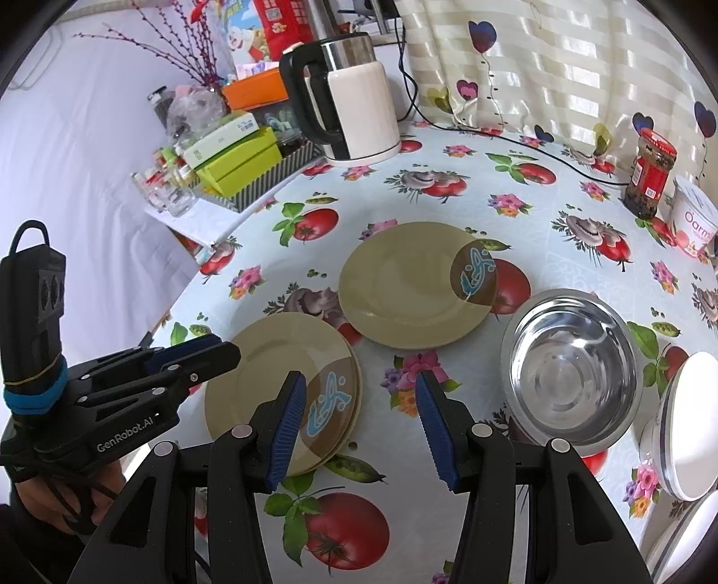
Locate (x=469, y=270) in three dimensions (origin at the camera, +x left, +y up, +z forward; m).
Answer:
(-0.104, 0.033, 0.243)

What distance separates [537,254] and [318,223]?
276 mm

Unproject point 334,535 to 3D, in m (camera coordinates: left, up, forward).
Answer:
(0.018, -0.174, 0.154)

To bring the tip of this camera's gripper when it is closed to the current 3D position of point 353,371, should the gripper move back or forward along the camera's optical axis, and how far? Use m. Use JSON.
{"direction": "forward", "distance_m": 0.079}

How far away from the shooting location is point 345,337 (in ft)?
0.831

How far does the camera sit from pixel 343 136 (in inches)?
15.48

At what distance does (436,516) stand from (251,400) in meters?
0.186

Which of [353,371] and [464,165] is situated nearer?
[353,371]

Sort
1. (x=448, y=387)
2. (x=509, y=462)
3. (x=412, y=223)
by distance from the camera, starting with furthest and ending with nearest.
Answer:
(x=412, y=223) → (x=448, y=387) → (x=509, y=462)

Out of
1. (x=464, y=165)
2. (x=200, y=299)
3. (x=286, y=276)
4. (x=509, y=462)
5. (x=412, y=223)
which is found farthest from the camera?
(x=464, y=165)

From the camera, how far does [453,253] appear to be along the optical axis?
260mm

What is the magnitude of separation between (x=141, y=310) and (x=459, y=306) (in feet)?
4.029

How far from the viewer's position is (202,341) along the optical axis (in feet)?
0.569

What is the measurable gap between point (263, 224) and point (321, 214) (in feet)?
0.329

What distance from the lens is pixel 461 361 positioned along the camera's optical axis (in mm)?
211

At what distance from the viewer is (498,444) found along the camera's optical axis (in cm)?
6.7

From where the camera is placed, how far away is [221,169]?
41.8cm

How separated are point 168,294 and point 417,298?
1164 millimetres

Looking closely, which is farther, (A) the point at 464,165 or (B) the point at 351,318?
(A) the point at 464,165

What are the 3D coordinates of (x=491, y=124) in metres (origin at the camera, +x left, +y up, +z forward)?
(-0.269, 0.365, 0.422)

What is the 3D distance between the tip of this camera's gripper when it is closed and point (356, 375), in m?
0.081

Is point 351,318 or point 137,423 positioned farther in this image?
point 351,318

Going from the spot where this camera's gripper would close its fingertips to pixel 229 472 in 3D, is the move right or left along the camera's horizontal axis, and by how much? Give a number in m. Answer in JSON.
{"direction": "left", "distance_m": 0.035}

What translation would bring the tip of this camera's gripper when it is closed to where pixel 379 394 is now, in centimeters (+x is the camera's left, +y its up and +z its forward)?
(-1.6, -3.5, 8.5)

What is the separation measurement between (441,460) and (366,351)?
6.45 inches

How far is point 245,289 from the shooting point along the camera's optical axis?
32.7 cm

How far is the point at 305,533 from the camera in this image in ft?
0.519
